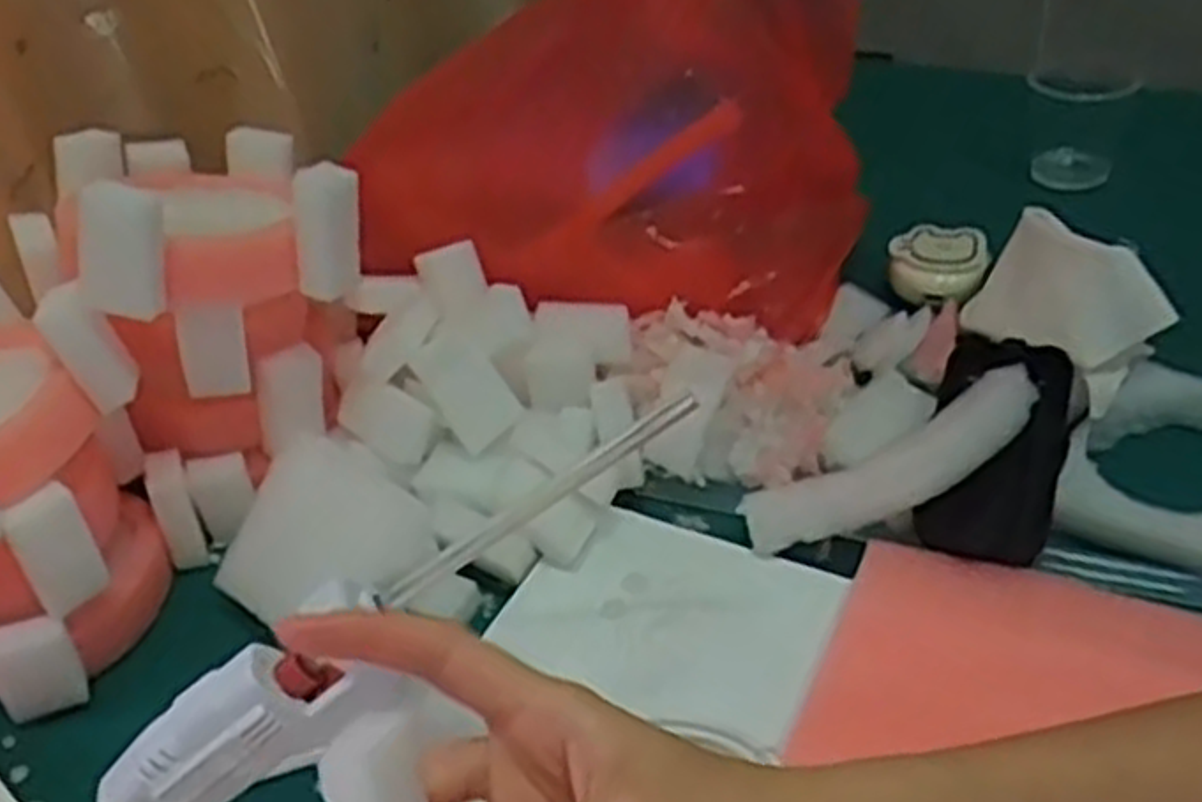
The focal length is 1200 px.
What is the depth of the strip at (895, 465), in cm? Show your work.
Opposite edges: (752, 543), (1039, 395)
Real size: about 12.9 cm
Size in the image = sqrt((1039 - 752)^2 + (543 - 395)^2) = 323 px
Distance from the camera = focal length * real size / size in the image = 1200 * 12.9 / 323 = 47.9 cm
